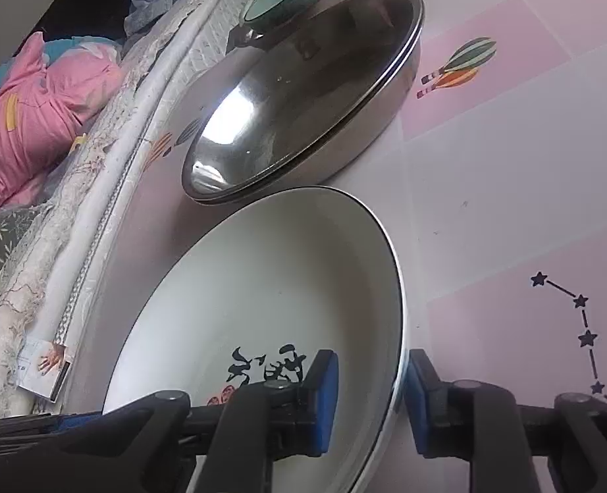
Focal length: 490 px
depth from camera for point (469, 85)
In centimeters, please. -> Close to 24.7 cm.
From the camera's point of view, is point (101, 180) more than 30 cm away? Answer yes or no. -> Yes.
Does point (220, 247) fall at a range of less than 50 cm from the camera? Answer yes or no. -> Yes.
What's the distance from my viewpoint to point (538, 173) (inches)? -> Point (538, 173) sits about 7.2 in away.
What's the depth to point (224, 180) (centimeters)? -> 33.8 cm from the camera.
